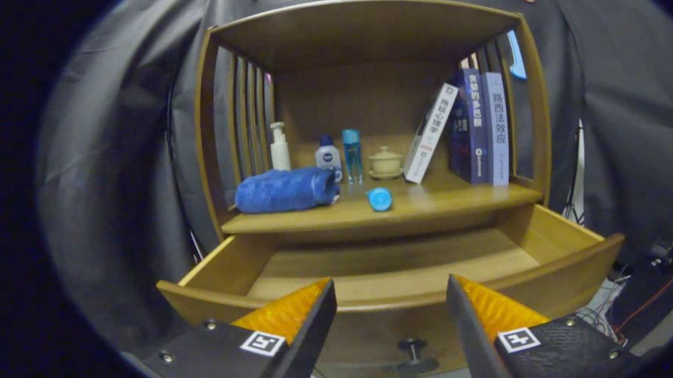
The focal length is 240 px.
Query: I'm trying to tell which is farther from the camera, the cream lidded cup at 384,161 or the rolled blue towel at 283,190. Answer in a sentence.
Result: Of the cream lidded cup at 384,161 and the rolled blue towel at 283,190, the more distant from the viewpoint is the cream lidded cup.
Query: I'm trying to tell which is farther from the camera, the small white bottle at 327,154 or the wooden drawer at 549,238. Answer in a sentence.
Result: Of the small white bottle at 327,154 and the wooden drawer at 549,238, the more distant from the viewpoint is the small white bottle.
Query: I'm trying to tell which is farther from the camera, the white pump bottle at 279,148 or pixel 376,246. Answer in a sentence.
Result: Of the white pump bottle at 279,148 and pixel 376,246, the more distant from the viewpoint is the white pump bottle at 279,148.
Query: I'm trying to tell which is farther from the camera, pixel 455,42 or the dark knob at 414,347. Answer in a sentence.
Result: Of pixel 455,42 and the dark knob at 414,347, the more distant from the viewpoint is pixel 455,42.
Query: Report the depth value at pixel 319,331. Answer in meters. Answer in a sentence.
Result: Pixel 319,331 is at a depth of 0.100m.
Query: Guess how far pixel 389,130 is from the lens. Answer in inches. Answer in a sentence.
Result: The camera is separated from pixel 389,130 by 24.7in.
